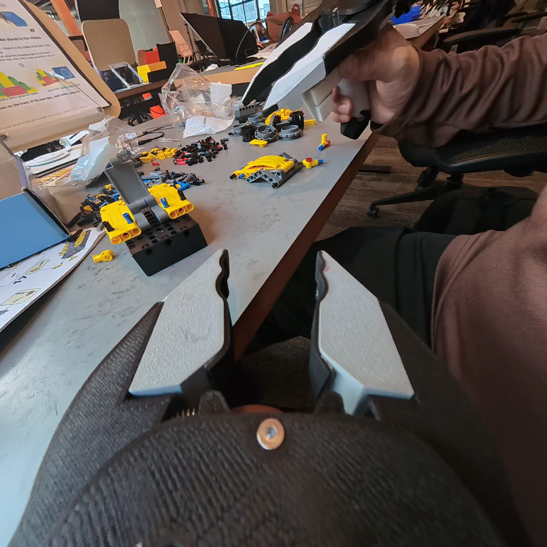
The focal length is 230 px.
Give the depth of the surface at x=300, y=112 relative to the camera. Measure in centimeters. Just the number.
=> 40.7
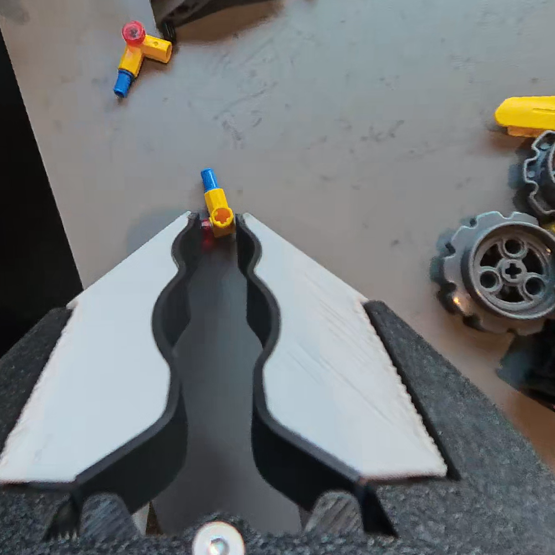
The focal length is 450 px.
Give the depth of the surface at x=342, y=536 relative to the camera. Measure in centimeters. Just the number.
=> 5.6
